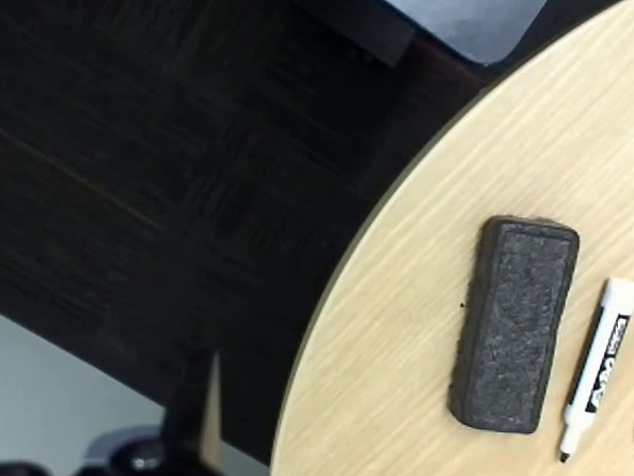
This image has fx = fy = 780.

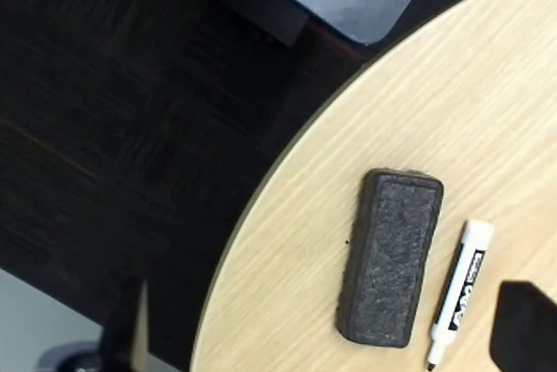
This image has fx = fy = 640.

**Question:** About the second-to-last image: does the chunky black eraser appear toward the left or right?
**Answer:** Right

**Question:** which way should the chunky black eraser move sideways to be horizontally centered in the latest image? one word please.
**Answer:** Left

